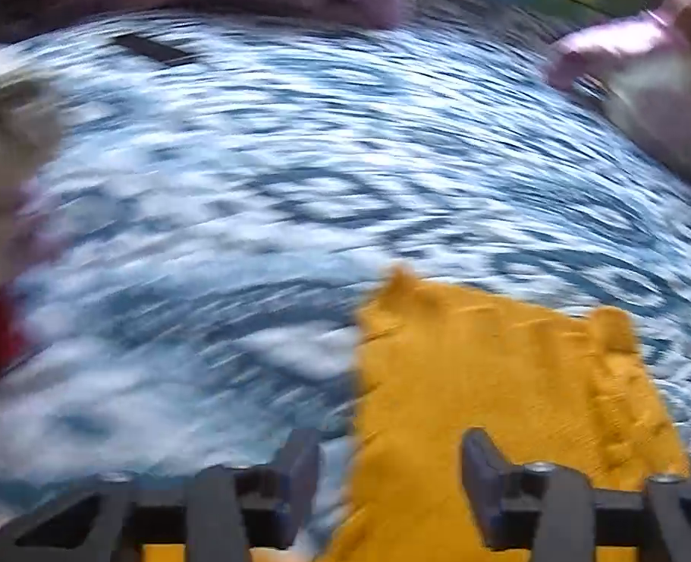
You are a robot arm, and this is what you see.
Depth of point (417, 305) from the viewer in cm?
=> Approx. 39.5cm
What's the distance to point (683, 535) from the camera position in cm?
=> Approx. 6.5cm
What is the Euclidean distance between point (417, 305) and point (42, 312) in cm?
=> Approx. 25.8cm
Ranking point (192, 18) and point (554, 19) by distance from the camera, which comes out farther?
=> Point (554, 19)
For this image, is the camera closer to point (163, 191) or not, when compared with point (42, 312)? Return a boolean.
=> False
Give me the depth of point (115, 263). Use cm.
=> Approx. 38.7cm
